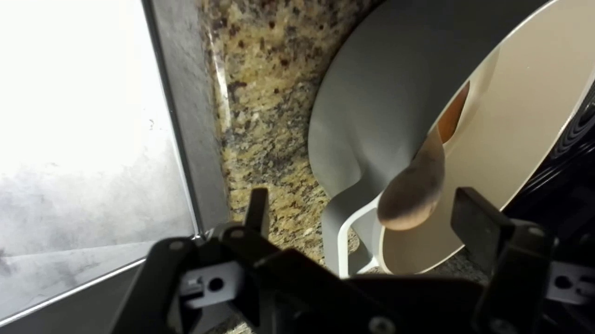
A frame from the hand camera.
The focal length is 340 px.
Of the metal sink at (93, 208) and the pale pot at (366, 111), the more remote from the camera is the metal sink.
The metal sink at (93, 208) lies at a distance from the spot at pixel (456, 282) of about 0.40 m.
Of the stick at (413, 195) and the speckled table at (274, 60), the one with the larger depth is the speckled table.
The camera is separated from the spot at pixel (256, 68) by 0.23 m.
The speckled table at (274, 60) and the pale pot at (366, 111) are 0.07 m apart.
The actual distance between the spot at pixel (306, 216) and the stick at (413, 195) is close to 0.17 m.
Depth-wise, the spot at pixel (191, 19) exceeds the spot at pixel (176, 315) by 0.12 m.
